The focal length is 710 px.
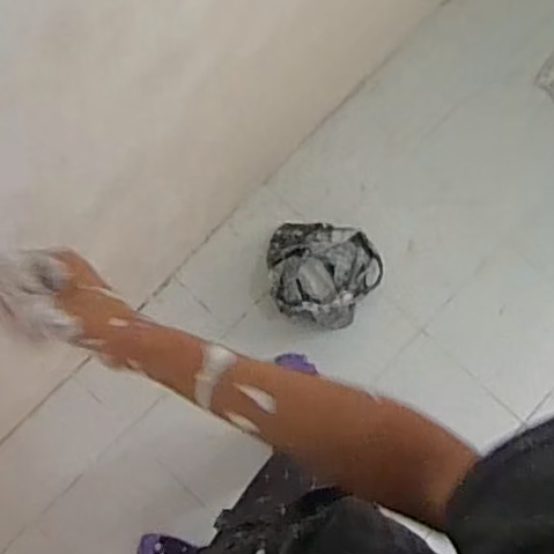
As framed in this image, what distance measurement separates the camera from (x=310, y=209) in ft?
5.725

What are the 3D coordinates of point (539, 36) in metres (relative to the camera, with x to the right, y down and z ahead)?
(0.668, -0.606, 1.905)

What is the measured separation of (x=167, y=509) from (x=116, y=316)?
112.3 centimetres

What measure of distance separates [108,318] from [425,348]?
1.304 meters

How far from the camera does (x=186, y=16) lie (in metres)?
0.837

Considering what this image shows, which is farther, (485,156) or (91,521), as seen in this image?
(485,156)

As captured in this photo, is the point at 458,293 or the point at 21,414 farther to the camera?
the point at 458,293

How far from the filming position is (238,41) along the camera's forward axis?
101.6 centimetres

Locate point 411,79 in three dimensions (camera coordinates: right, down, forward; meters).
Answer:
(0.324, -0.474, 1.793)

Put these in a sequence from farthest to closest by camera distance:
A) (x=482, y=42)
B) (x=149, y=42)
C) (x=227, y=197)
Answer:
(x=482, y=42) → (x=227, y=197) → (x=149, y=42)

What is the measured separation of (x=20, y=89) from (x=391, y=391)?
1.214 m

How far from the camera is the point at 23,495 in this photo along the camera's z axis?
145.3 centimetres

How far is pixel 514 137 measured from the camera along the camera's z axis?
1.830m

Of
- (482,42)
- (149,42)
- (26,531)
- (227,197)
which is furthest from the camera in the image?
(482,42)

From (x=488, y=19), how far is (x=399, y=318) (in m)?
0.779

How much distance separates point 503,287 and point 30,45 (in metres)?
1.382

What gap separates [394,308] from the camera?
68.10 inches

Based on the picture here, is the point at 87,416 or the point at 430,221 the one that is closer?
the point at 87,416

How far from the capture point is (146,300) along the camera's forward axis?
1553mm

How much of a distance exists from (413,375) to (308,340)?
0.877 feet

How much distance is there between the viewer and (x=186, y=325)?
5.327ft

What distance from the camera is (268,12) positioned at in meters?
1.037

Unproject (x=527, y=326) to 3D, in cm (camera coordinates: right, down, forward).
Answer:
(60.8, 12.3, 173.2)
